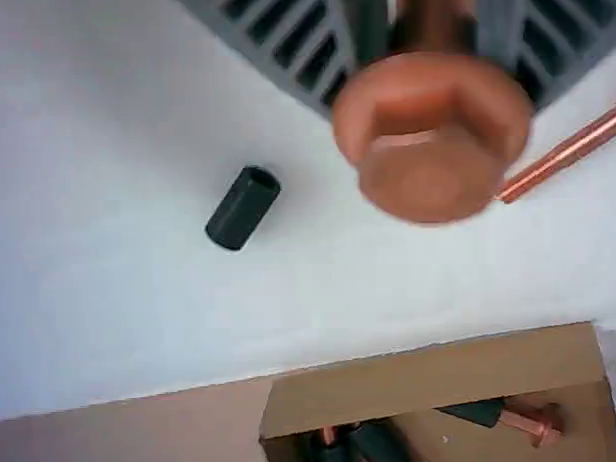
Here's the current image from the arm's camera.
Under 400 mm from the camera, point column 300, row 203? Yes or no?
Yes
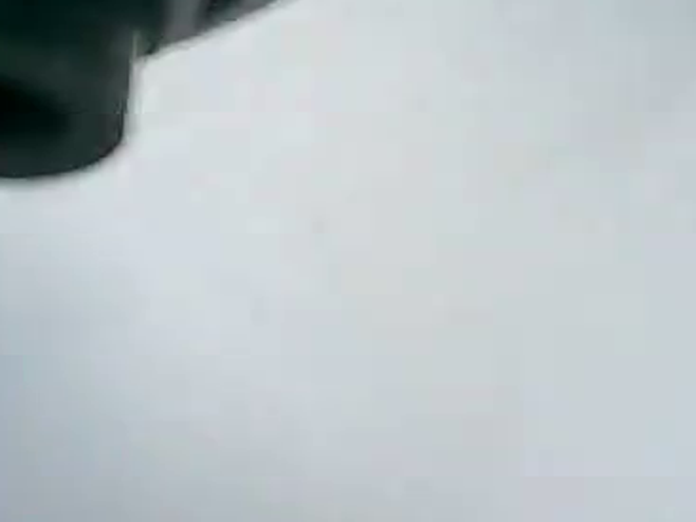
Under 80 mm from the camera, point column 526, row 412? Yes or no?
No
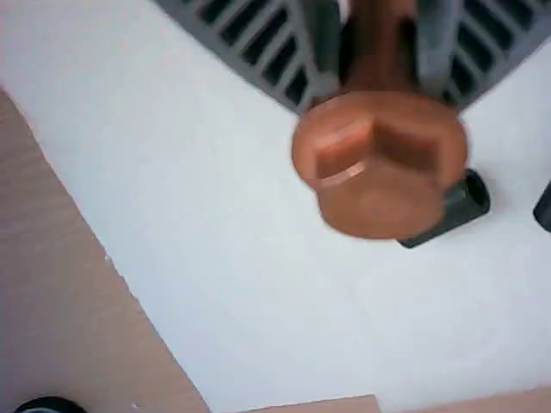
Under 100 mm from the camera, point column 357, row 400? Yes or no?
No
